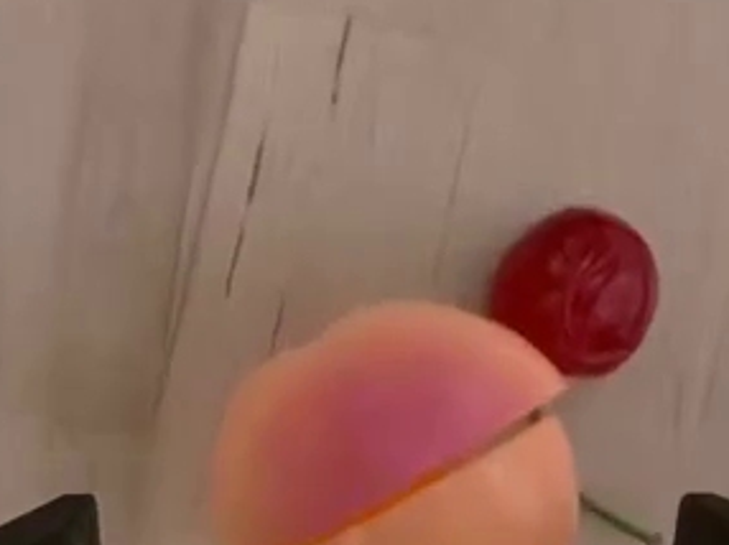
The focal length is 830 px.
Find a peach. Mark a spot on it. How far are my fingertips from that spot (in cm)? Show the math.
Where the fingertips would meet: at (404, 525), depth ≈ 10.9 cm
Peach: at (393, 530), depth ≈ 9.9 cm
Ahead = object depth - fingertip depth = 9.9 - 10.9 = -1.0 cm
Right of the fingertips ≈ -0.2 cm
Down from the fingertips ≈ -0.1 cm
Total distance = √(ahead² + right² + down²) = √((-1.0)² + (-0.2)² + (-0.1)²) = 1.0 cm
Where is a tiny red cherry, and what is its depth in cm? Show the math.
Location: (574, 278)
Edge pixels: (519, 239), (644, 336)
Size in pixels = √((644 - 519)² + (336 - 239)²) = 158 px
Physical size ≈ 2.4 cm
Distance = focal length · physical size / size in pixels = 830 · 2.4 / 158 = 12.6 cm
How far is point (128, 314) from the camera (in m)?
0.14
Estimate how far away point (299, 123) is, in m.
0.14
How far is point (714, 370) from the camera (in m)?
0.15
